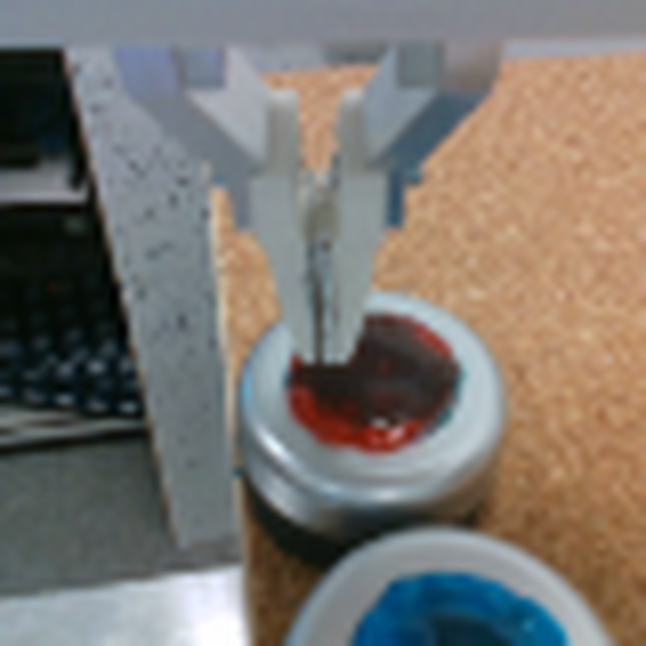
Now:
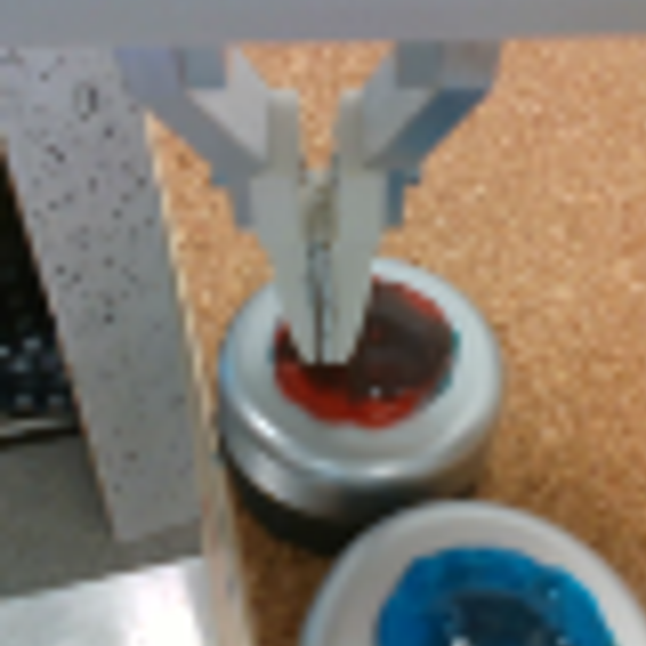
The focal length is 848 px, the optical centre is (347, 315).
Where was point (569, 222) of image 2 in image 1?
[600, 267]
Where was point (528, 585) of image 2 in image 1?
[500, 613]
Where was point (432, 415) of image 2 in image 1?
[431, 446]
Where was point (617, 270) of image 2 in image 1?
[643, 317]
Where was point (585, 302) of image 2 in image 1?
[608, 347]
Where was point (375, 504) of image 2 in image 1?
[373, 525]
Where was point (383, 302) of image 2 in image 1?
[393, 334]
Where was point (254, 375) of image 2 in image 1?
[270, 397]
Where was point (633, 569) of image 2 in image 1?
[625, 609]
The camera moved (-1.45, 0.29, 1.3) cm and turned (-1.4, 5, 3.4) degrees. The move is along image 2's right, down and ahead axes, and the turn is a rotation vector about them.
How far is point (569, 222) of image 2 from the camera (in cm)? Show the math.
Same point in image 1: (600, 267)
Lens distortion: small
Corrected for the turn = (600, 267) rotated by (1.4, -5, -3.4) degrees = (518, 235)
Parallax in x = 518 - 569 = -51 px
Pixels from centre = 518 - 347 = 171 px
Depth = (focal length * move right - pixels from centre * move ahead) / parallax = (848 * (-1.45) - 171 * 1.3) / (-51) = (-1229.6 - 222.3) / (-51) = -1451.9 / (-51) = 28.5 cm
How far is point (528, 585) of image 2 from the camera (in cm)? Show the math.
Same point in image 1: (500, 613)
Lens distortion: small
Corrected for the turn = (500, 613) rotated by (1.4, -5, -3.4) degrees = (440, 579)
Parallax in x = 440 - 528 = -88 px
Pixels from centre = 440 - 347 = 93 px
Depth = (focal length * move right - pixels from centre * move ahead) / parallax = (848 * (-1.45) - 93 * 1.3) / (-88) = (-1229.6 - 120.9) / (-88) = -1350.5 / (-88) = 15.3 cm
